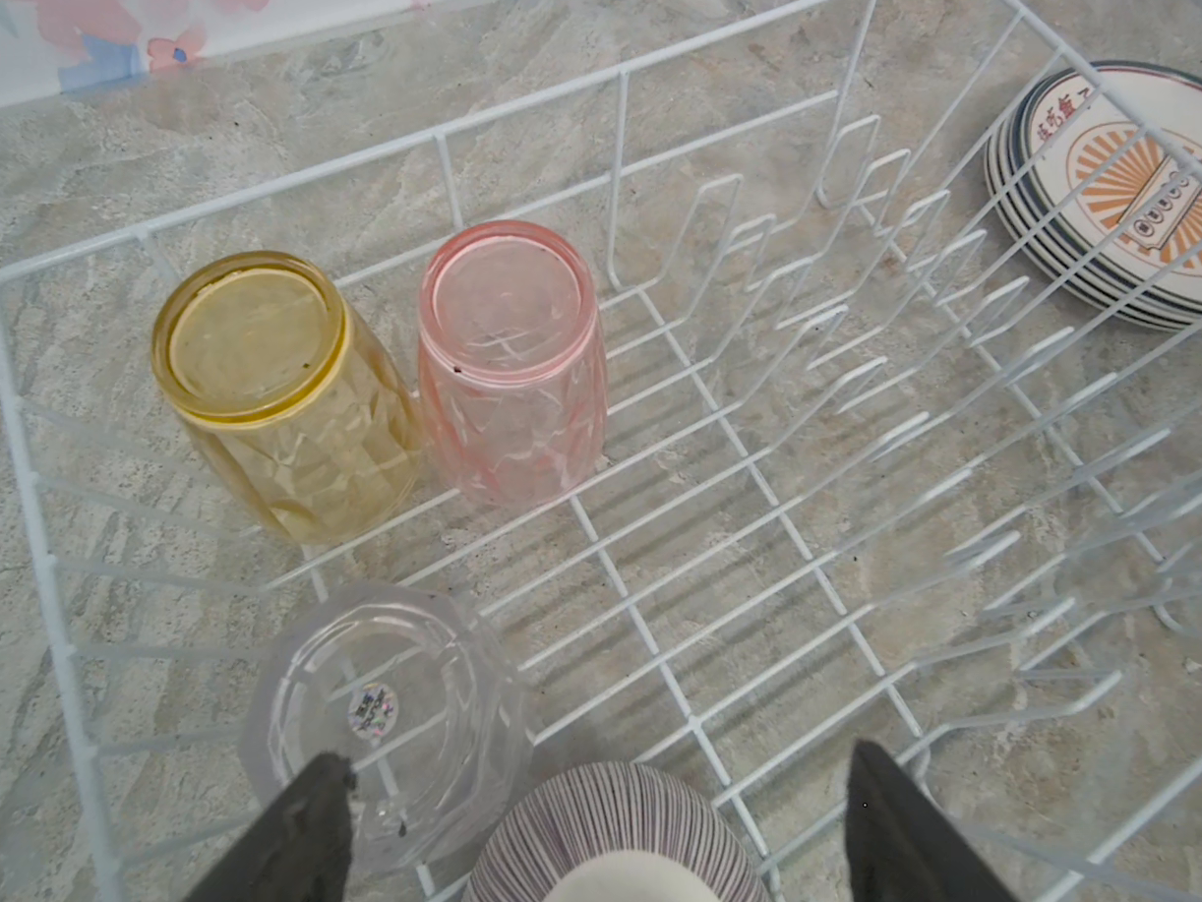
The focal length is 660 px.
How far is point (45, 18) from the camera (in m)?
0.395
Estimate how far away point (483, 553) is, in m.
0.309
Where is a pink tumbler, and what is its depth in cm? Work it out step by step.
Position in the image: (510, 365)
Endpoints: (418, 369), (604, 359)
Size in the image = √((604 − 418)² + (369 − 359)²) = 186 px
True size ≈ 6.5 cm
Distance from the camera = focal length × true size / size in the image = 660 × 6.5 / 186 = 23.1 cm
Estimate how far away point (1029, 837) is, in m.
0.275
